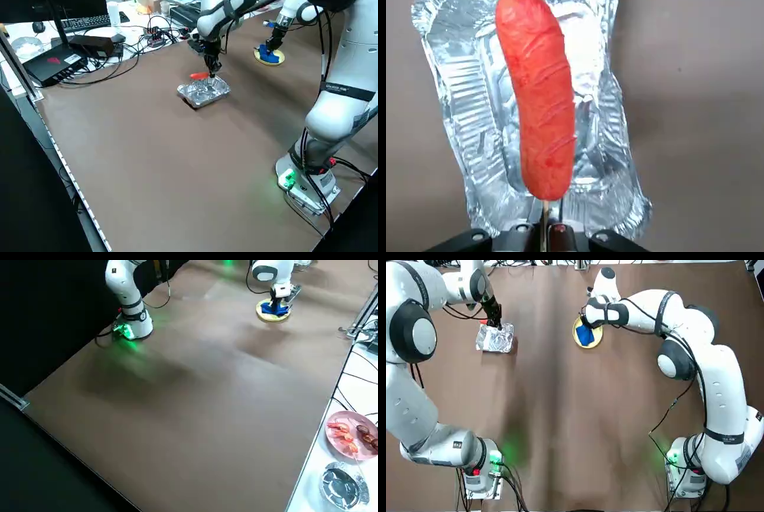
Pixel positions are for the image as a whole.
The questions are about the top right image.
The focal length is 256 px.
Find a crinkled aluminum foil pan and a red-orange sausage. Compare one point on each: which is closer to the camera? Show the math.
Crinkled aluminum foil pan: at (463, 109), depth ≈ 22.3 cm
Red-orange sausage: at (537, 96), depth ≈ 10.5 cm
Depths: 10.5 < 22.3
Closer to the camera: red-orange sausage
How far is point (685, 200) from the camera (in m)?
0.244
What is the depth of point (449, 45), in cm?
21.0
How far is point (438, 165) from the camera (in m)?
0.282
